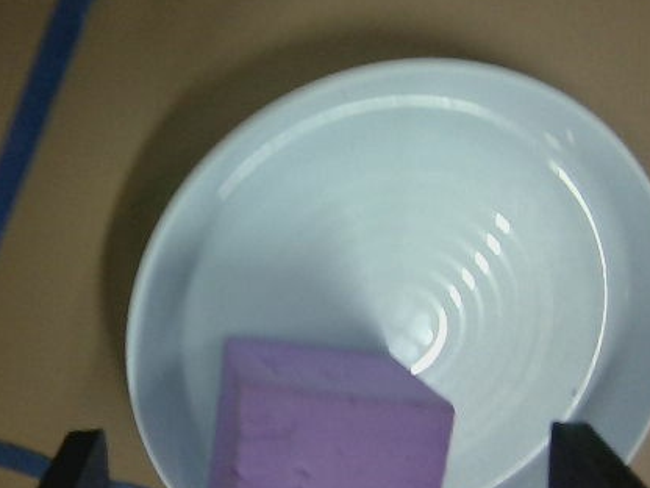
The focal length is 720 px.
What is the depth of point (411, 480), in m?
0.203
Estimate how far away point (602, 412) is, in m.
0.267
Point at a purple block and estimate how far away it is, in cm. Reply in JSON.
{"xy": [333, 438], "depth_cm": 19.9}
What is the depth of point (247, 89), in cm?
23.2
